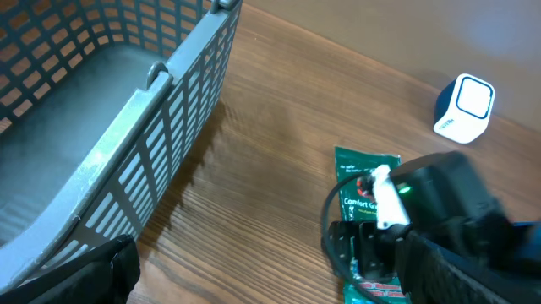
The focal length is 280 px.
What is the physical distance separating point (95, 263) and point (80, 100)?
473 mm

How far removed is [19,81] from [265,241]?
0.417 meters

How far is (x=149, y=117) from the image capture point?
0.203 m

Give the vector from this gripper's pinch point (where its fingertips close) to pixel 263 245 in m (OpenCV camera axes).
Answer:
(-0.012, 0.106, 0.317)

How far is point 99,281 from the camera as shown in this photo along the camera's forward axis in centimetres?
7.6

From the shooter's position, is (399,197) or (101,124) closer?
(399,197)

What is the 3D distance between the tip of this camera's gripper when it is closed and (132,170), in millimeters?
172

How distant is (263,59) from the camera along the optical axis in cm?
60.9

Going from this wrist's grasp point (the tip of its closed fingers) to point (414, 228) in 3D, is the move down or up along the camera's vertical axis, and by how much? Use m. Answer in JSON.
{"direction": "down", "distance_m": 0.039}

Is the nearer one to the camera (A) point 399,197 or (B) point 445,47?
(A) point 399,197

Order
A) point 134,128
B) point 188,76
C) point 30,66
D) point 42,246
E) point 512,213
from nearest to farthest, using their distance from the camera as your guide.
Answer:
point 42,246
point 134,128
point 188,76
point 30,66
point 512,213

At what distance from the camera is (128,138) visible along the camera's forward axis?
0.180 metres

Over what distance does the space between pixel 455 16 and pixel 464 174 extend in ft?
1.627

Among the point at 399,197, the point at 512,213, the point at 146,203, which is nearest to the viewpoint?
the point at 399,197

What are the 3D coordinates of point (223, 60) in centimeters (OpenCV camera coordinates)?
(-6.3, -12.0, 35.6)

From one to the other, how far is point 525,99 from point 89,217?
869mm

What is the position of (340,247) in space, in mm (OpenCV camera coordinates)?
(84, 117, 338)

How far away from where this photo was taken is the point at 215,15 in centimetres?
26.8

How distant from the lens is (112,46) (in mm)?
510

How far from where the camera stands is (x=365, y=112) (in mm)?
594

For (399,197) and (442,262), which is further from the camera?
(399,197)

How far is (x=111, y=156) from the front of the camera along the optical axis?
17.1 cm

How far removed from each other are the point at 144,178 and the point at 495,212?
31.5cm

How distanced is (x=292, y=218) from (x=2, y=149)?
433mm

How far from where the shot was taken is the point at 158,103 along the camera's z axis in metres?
0.209

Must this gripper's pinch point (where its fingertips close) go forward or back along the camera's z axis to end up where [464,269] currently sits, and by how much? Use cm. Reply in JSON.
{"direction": "back", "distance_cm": 2.7}

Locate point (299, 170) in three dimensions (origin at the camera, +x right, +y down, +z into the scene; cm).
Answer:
(4.9, 3.1, 49.0)
